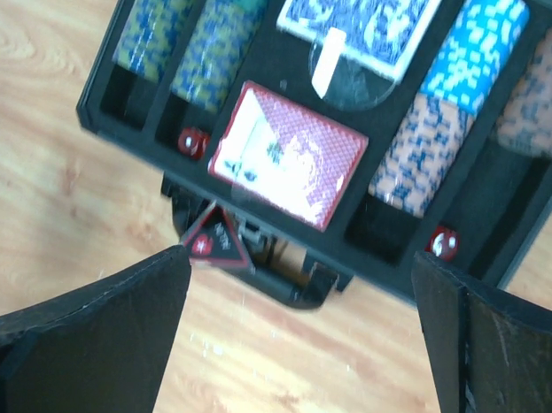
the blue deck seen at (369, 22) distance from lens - 9.3 inches
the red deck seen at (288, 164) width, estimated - 3.5 inches
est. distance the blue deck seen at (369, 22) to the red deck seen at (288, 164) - 4.0 inches
